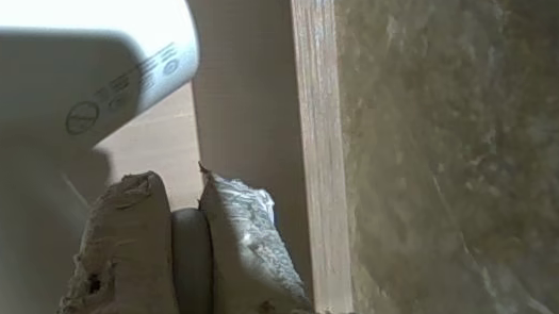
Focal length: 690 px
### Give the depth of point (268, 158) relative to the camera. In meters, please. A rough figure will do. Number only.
0.31

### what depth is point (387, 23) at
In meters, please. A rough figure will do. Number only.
0.38

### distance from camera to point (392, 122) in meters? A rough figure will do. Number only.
0.40

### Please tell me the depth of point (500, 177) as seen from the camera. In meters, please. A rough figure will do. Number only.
0.34

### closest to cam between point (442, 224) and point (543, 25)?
point (543, 25)

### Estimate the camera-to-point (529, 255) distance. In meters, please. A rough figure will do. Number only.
0.34

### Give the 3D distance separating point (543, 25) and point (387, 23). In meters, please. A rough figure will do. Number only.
0.10

